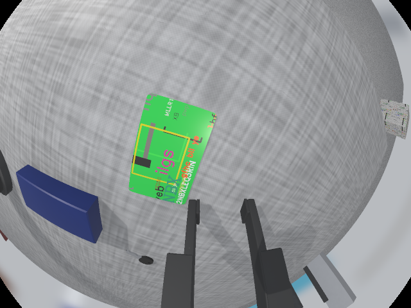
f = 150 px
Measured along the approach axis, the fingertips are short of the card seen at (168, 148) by 1.6 cm.
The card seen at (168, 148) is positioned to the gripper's left.
